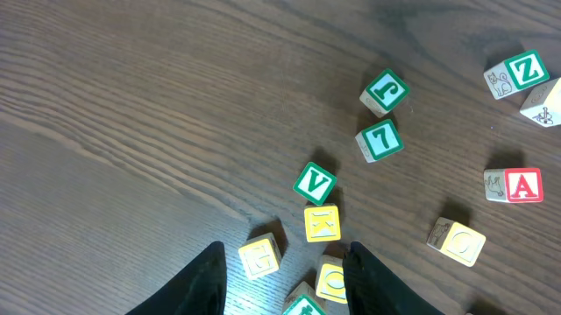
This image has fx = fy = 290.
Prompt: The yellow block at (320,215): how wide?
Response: 3.0 centimeters

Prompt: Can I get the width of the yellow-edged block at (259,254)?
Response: 3.3 centimeters

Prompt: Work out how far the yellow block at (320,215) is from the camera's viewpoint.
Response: 25.5 centimeters

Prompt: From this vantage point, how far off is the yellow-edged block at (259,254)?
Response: 25.7 centimeters

